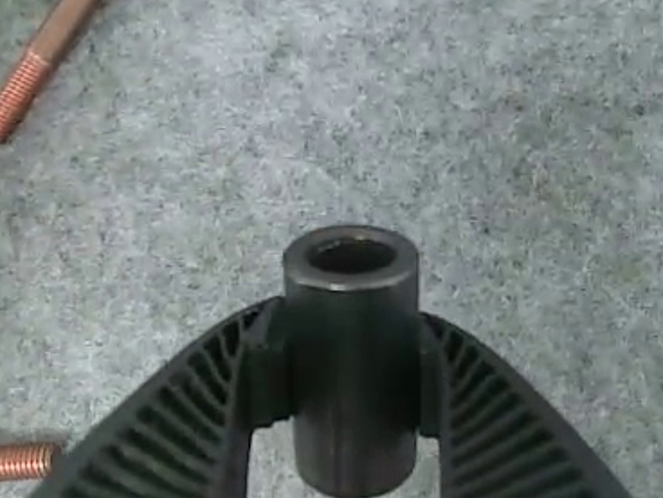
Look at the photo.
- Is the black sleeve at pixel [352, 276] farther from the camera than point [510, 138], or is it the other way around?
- When the black sleeve at pixel [352, 276] and point [510, 138] are compared by camera distance, the farther is point [510, 138].
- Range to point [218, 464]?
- The depth of point [218, 464] is 3.9 inches.
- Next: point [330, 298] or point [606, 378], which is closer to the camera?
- Of point [606, 378] and point [330, 298], the one nearer the lens is point [330, 298].
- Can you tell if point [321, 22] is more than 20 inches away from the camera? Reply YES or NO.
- NO.
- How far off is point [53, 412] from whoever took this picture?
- From the viewpoint of this photo, point [53, 412] is 9.6 inches away.
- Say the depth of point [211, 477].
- The depth of point [211, 477] is 3.8 inches.
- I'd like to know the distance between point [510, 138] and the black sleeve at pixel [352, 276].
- A straight line from point [510, 138] to the black sleeve at pixel [352, 276] would be 5.3 inches long.
